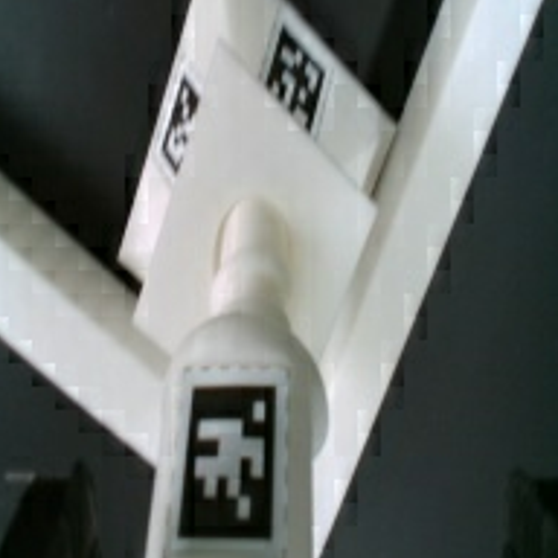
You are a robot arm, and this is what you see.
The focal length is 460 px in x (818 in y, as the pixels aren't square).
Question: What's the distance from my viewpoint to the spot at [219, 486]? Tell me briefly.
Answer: Depth: 9.8 centimetres.

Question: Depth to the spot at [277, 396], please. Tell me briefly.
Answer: Roughly 10.3 centimetres.

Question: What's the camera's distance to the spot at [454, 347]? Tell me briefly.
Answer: Looks like 21.7 centimetres.

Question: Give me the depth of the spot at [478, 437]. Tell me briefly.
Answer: Looks like 22.6 centimetres.

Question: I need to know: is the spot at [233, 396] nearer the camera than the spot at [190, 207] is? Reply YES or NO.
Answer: YES.

